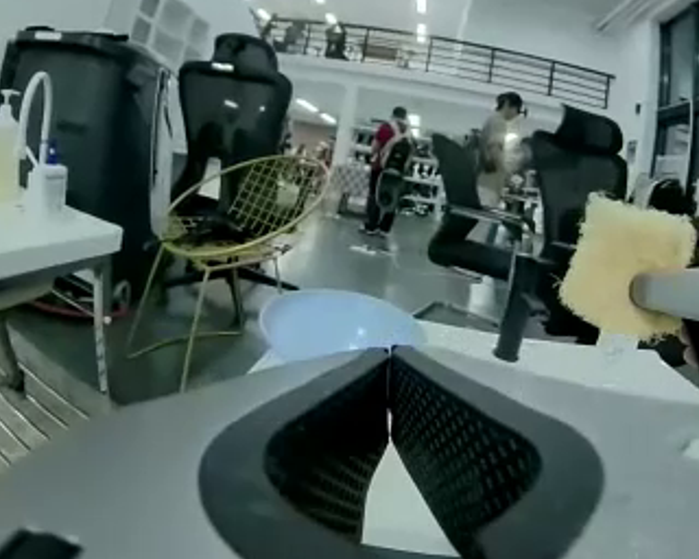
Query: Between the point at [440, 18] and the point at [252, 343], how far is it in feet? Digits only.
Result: 21.0
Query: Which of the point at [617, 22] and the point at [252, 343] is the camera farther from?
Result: point at [617, 22]
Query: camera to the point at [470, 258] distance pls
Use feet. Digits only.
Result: 4.4
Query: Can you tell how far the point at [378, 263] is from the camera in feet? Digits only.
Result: 8.6
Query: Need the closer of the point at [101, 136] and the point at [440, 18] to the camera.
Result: point at [101, 136]
